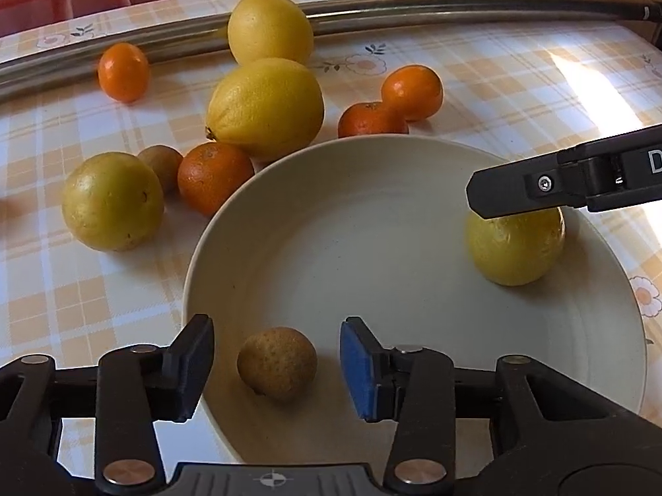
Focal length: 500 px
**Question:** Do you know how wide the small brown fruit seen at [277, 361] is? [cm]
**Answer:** Around 2.8 cm

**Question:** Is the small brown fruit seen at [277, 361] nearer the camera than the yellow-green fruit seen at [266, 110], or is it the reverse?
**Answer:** The small brown fruit

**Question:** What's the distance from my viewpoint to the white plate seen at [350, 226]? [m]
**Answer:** Around 0.235 m

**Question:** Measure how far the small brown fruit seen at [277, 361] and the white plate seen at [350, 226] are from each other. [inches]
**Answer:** Around 3.5 in

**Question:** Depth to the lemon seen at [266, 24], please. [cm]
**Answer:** Around 29.6 cm

